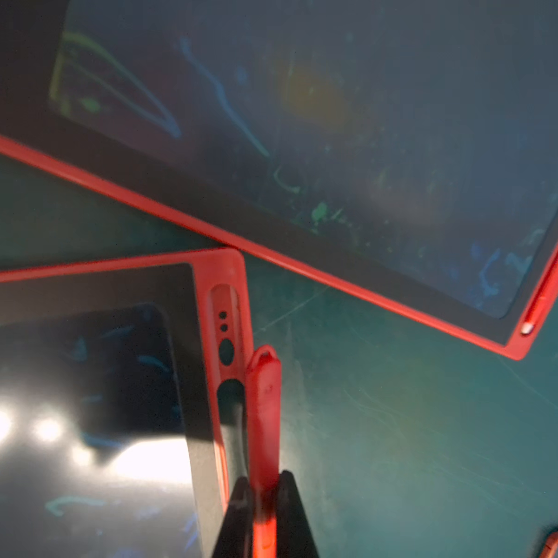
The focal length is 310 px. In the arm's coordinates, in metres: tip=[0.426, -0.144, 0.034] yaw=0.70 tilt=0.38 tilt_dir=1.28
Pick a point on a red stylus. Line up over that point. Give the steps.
Red stylus: at (264, 410)
Going straight down, the gripper lands at: (247, 446)
Offset right in the image: about -0.003 m
Offset up in the image: about 0.030 m
Image right, in the arm's axes = (cos(yaw), sin(yaw)) = (cos(0.70), sin(0.70)) = (0.765, 0.644)
Image up, in the arm's axes = (-sin(yaw), cos(yaw)) = (-0.644, 0.765)
Move = offset right * image right + offset up * image up = -0.003 * (0.765, 0.644) + 0.030 * (-0.644, 0.765) = (-0.022, 0.021) m
New position = tip + move = (0.426, -0.144) + (-0.022, 0.021) = (0.404, -0.123) m
Length of the move = sqrt((-0.022)^2 + 0.021^2) = 0.030 m
Lined up already (within 0.02 m)? 0.030 >= 0.02, so no
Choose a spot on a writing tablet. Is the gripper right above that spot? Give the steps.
Writing tablet: at (13, 386)
Going straight down, the gripper lands at: (247, 446)
Offset right in the image: about -0.063 m
Offset up in the image: about 0.032 m
Image right, in the arm's axes = (cos(yaw), sin(yaw)) = (cos(0.70), sin(0.70)) = (0.765, 0.644)
Image up, in the arm's axes = (-sin(yaw), cos(yaw)) = (-0.644, 0.765)
Move = offset right * image right + offset up * image up = -0.063 * (0.765, 0.644) + 0.032 * (-0.644, 0.765) = (-0.069, -0.016) m
New position = tip + move = (0.426, -0.144) + (-0.069, -0.016) = (0.357, -0.160) m
Length of the move = sqrt((-0.069)^2 + (-0.016)^2) = 0.071 m
Lined up (within 0.02 m)? 0.071 >= 0.02, so no
